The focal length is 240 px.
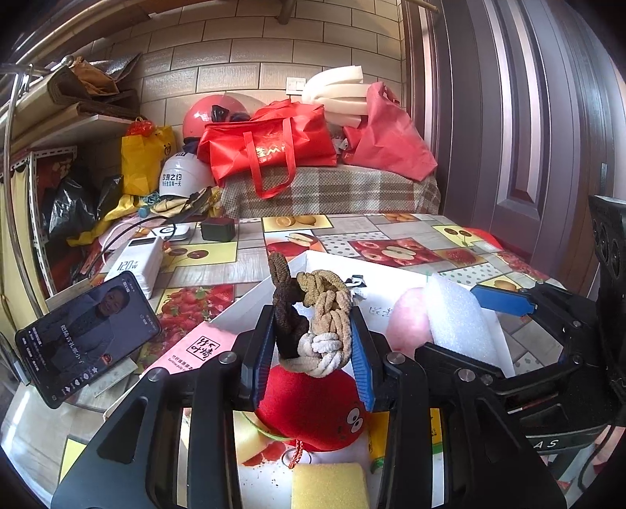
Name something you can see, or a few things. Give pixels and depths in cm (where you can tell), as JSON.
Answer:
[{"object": "knotted rope toy", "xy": [313, 318]}, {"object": "white power bank", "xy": [137, 263], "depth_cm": 27.6}, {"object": "yellow sponge", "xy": [330, 485]}, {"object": "fruit-print tablecloth", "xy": [394, 230], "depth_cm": 55.8}, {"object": "phone", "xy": [88, 336]}]

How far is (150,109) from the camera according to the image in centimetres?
74.1

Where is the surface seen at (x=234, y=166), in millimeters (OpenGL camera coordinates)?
(-212, 251, -622)

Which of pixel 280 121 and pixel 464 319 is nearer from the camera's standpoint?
pixel 464 319

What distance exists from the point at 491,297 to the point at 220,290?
308mm

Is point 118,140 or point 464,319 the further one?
point 118,140

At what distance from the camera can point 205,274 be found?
1.120ft

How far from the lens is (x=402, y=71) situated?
2.865 feet

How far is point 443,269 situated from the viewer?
1.246 feet

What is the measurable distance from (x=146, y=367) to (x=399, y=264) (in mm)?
389

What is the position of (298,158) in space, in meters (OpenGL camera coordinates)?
(-0.032, 0.285, -0.661)

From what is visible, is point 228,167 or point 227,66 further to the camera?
point 227,66

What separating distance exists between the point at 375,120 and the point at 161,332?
766mm

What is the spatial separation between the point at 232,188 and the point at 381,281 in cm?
54.5

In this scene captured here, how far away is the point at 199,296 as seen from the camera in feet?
0.944

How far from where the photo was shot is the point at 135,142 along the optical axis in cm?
56.6

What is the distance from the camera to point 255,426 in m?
0.109

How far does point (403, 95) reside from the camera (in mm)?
895
